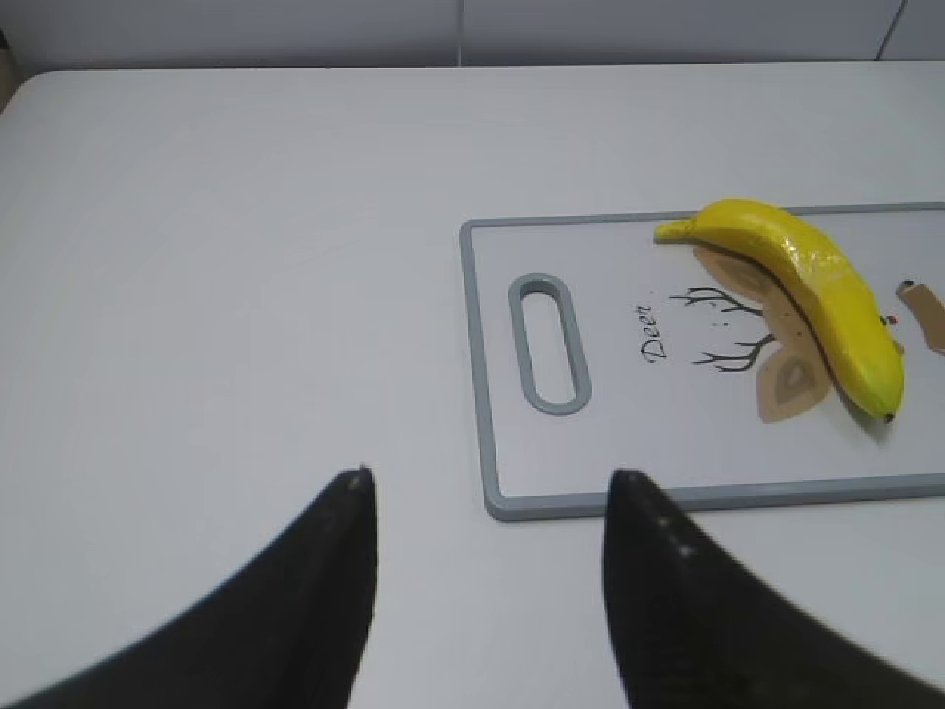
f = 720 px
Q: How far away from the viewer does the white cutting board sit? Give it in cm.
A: 46.4 cm.
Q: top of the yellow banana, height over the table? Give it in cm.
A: 3.7 cm.
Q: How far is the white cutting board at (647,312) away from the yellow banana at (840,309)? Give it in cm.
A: 11.0 cm.
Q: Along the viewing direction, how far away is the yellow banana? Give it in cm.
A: 42.6 cm.
